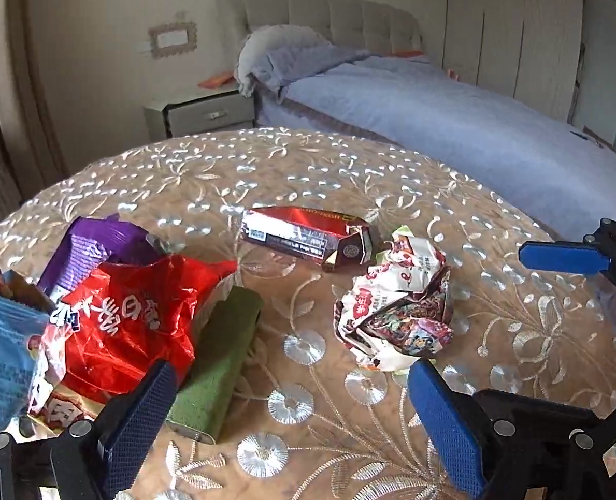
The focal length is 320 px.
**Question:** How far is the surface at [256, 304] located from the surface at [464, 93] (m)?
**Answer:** About 1.70 m

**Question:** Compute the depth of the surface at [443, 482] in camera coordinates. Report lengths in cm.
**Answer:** About 11 cm

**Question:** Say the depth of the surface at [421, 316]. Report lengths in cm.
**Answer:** About 14 cm

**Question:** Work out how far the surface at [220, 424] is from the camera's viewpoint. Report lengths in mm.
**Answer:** About 129 mm

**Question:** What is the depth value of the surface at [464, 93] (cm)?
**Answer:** About 137 cm

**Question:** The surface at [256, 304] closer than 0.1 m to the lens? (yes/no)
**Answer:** No

